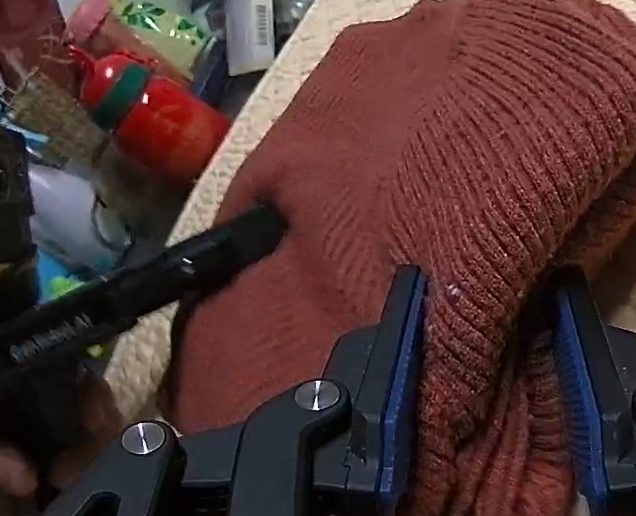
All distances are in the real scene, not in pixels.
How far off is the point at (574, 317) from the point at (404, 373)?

3.2 centimeters.

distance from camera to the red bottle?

43.7 centimeters.

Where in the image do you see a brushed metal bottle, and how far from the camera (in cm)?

There isn't a brushed metal bottle in this view.

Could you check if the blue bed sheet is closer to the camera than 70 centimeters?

There isn't a blue bed sheet in this view.

